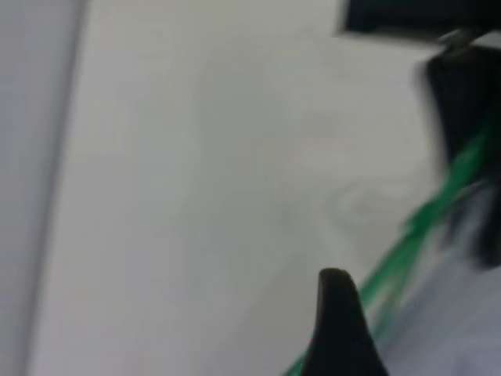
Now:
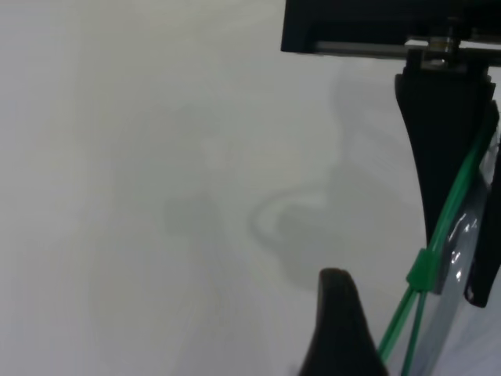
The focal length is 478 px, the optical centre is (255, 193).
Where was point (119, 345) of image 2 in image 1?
[208, 297]
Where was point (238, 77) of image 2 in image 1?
[350, 69]
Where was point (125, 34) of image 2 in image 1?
[252, 24]
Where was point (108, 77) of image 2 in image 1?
[232, 61]
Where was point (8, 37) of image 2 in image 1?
[153, 21]
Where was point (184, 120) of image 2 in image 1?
[293, 105]
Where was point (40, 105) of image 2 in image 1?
[171, 82]
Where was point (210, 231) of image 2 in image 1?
[302, 210]
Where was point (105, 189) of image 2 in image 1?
[215, 161]
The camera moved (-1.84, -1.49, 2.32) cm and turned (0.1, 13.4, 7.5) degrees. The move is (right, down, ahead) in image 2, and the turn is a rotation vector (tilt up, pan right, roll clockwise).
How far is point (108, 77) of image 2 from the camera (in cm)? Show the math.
Match in image 1: (232, 61)
Lens distortion: small
Corrected for the turn = (232, 61) rotated by (-0.1, -13.4, -7.5) degrees = (99, 68)
Disparity in x = 99 − 108 = -9 px, too small to triangulate
Depth by eye ≈ 47.0 cm
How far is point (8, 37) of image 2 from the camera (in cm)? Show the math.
Match in image 1: (153, 21)
Lens distortion: small
Corrected for the turn = (153, 21) rotated by (-0.1, -13.4, -7.5) degrees = (3, 31)
Disparity in y = 31 − 37 = -6 px, too small to triangulate
Depth by eye ≈ 50.9 cm
